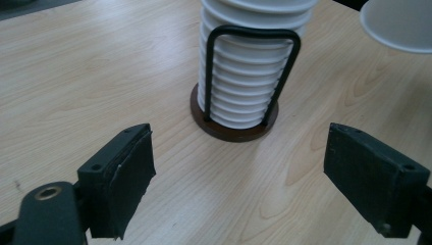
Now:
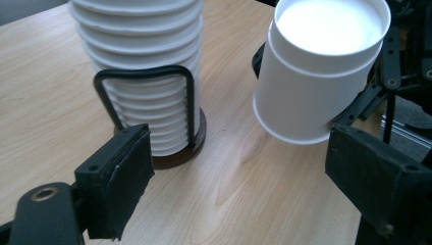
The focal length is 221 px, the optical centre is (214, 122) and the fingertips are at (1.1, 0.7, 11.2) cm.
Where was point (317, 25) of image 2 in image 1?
out of view
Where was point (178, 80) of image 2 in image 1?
[284, 48]
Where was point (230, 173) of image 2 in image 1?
[300, 157]
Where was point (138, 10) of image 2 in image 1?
out of view
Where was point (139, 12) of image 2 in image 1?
out of view
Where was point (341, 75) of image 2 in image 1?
out of view
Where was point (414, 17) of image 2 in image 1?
out of view
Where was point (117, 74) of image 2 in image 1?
[237, 30]
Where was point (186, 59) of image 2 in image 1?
[298, 27]
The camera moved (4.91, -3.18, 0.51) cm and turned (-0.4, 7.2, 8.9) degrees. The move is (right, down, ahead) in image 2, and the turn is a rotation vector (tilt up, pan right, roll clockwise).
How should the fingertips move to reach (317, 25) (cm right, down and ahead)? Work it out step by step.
Same point in image 1: out of view, so can't triangulate
Estimated depth ≈ 13.6 cm
Right of the camera = (x - centre x) · depth / focal length = (317 - 214) · 13.6 / 221 = 6.3 cm
Down from the camera = (y - centre y) · depth / focal length = (25 - 122) · 13.6 / 221 = -6.0 cm
From the fingertips = (right, down, depth) - fingertips = (6.3, -6.0, 13.6) - (1.1, 0.7, 11.2) = (5.2, -6.7, 2.4) cm
Between the fingers? no
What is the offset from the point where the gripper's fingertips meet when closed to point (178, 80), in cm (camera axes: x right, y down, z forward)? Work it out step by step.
Same point in image 1: (284, 48)
Lens distortion: small
With the camera's turn undone = (284, 48) rotated by (0.4, -7.2, -8.9) degrees = (243, 41)
Parallax in x = 243 - 178 = 65 px
Pixels from centre = 243 - 214 = 29 px
Depth = (focal length · move right - pixels from centre · move ahead) / parallax = (221 · 4.91 - 29 · 0.51) / 65 = (1085.11 - 14.79) / 65 = 1070.32 / 65 = 16.5 cm
Right of the camera = (x - centre x) · depth / focal length = (178 - 214) · 16.5 / 221 = -2.7 cm
Down from the camera = (y - centre y) · depth / focal length = (80 - 122) · 16.5 / 221 = -3.1 cm
From the fingertips = (right, down, depth) - fingertips = (-2.7, -3.1, 16.5) - (1.1, 0.7, 11.2) = (-3.8, -3.8, 5.3) cm
Between the fingers? no
